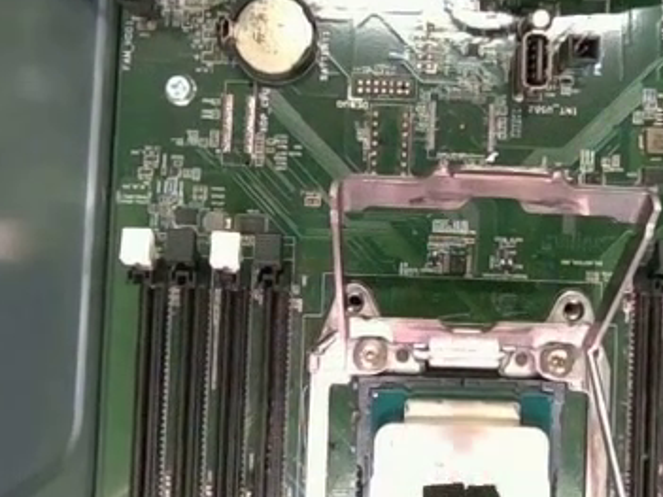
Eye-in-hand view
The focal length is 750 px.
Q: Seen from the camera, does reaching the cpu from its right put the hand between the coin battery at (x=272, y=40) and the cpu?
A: no
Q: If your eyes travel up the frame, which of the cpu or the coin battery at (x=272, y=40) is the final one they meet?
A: the coin battery
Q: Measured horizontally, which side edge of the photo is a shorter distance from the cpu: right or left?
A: right
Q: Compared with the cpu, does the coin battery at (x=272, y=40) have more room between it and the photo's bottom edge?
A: yes
